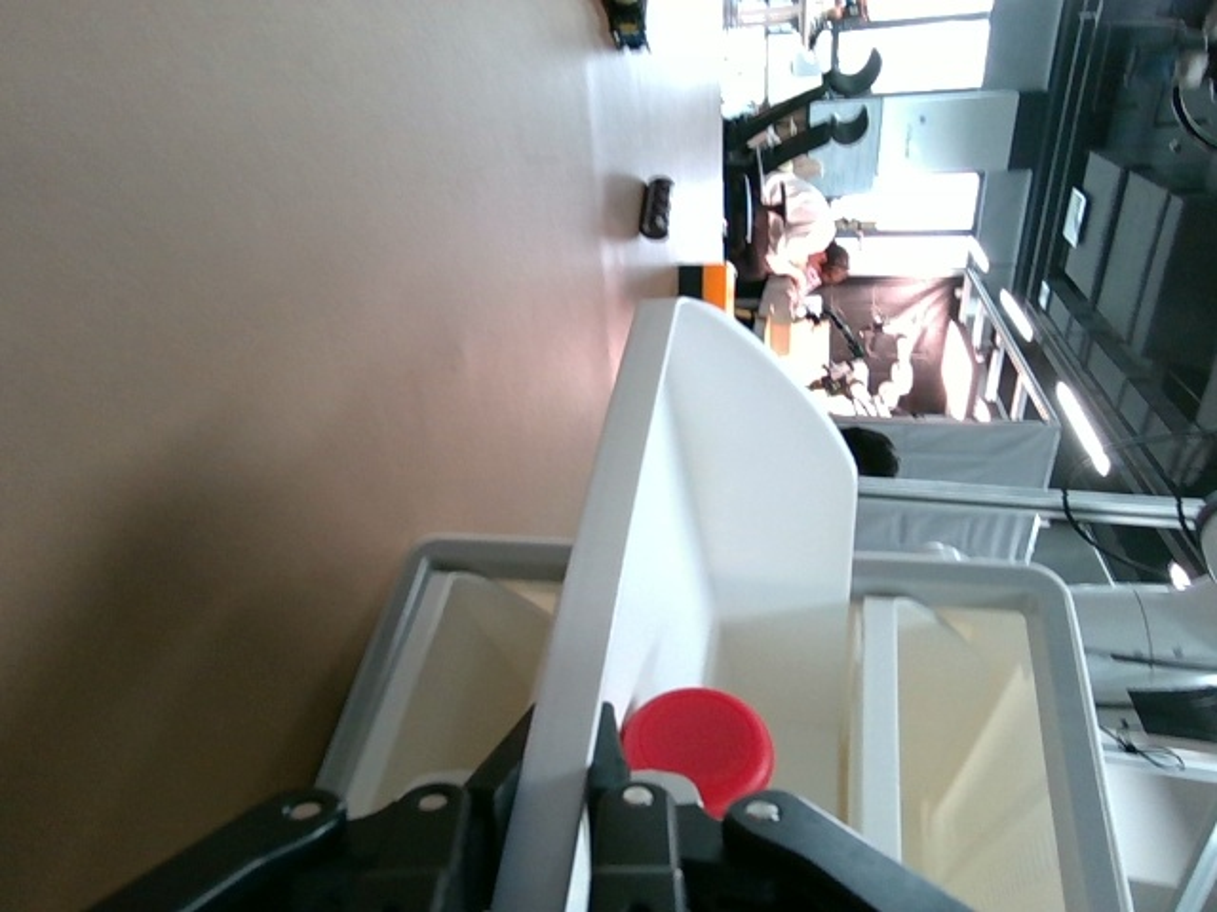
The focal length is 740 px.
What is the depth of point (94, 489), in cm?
19.7
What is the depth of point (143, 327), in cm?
20.9
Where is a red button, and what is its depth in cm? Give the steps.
Location: (698, 738)
Opposite edges: (641, 707), (769, 783)
Apparent size = √((769 − 641)² + (783 − 707)²) = 149 px
True size ≈ 3.9 cm
Depth = focal length × true size ÷ apparent size = 740 × 3.9 ÷ 149 = 19.4 cm
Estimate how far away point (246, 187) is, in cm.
24.4
